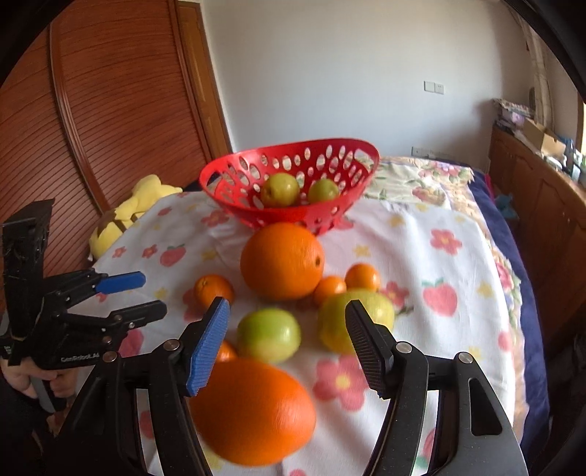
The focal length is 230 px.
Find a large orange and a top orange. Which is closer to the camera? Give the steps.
Large orange: at (281, 260), depth ≈ 19.1 cm
Top orange: at (363, 275), depth ≈ 21.6 cm
Compare the depths: 19.1 < 21.6
Answer: large orange
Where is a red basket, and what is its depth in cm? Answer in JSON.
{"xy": [312, 161], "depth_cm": 38.7}
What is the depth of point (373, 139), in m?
1.714
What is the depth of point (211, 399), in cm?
10.2
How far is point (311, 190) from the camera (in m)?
0.346
